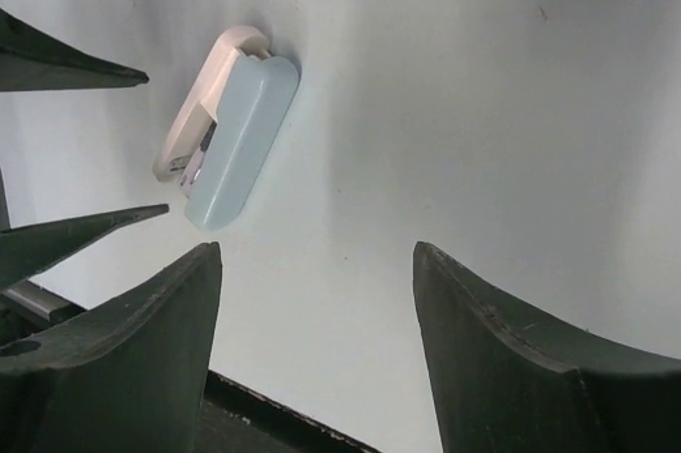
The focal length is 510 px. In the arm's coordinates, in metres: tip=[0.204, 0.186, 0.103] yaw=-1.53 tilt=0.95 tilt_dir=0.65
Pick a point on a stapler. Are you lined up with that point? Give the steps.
Stapler: at (222, 133)
Spot straight below the gripper: (446, 209)
Error right in the picture ≈ -0.105 m
Error up in the picture ≈ 0.031 m
Picture right, in the arm's axes = (cos(yaw), sin(yaw)) = (cos(-1.53), sin(-1.53)) = (0.041, -0.999)
Picture up, in the arm's axes = (-sin(yaw), cos(yaw)) = (0.999, 0.041)
Move = error right × picture right + error up × picture up = -0.105 × (0.041, -0.999) + 0.031 × (0.999, 0.041) = (0.027, 0.106) m
Target = tip + move = (0.204, 0.186) + (0.027, 0.106) = (0.231, 0.292) m
Distance to move = √(0.027² + 0.106²) = 0.109 m
Lined up (within 0.02 m)? 0.109 ≥ 0.02, so no
